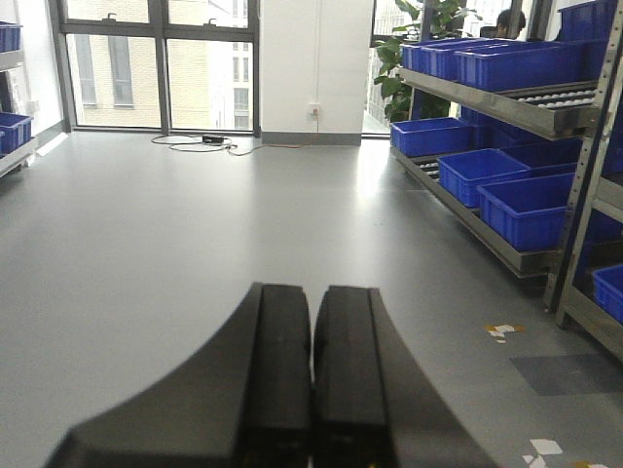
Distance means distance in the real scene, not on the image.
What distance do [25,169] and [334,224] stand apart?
211.5 cm

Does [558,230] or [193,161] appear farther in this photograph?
[193,161]

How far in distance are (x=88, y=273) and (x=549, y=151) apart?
2.341 meters

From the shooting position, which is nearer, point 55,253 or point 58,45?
point 55,253

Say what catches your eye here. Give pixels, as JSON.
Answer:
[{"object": "plant", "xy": [447, 16]}]

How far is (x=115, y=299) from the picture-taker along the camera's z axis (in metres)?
1.770

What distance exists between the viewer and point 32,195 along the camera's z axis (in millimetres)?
2718

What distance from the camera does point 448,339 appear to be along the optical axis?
5.341 ft

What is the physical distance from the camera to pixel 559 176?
2.077 m

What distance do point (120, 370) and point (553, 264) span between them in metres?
1.526

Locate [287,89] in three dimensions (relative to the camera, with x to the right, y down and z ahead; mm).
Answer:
(-133, -1037, 4001)

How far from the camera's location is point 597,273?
60.19 inches

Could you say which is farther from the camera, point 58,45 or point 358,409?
point 58,45

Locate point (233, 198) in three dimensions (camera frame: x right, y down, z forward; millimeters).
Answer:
(-413, -90, 2811)

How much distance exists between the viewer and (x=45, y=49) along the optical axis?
12.296 ft

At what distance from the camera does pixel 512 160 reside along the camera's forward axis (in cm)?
237.7

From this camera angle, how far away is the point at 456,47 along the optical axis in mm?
2648

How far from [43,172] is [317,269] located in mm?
2122
